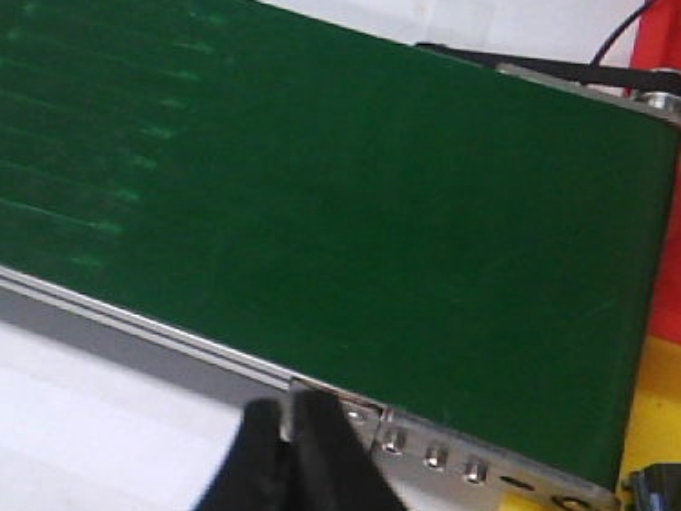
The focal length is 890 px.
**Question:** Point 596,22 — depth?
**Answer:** I'd estimate 46.1 centimeters.

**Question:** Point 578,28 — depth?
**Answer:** I'd estimate 45.9 centimeters.

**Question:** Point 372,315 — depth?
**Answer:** I'd estimate 31.3 centimeters.

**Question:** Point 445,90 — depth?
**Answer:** I'd estimate 35.2 centimeters.

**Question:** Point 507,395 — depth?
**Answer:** I'd estimate 30.3 centimeters.

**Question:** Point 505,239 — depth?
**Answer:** I'd estimate 32.8 centimeters.

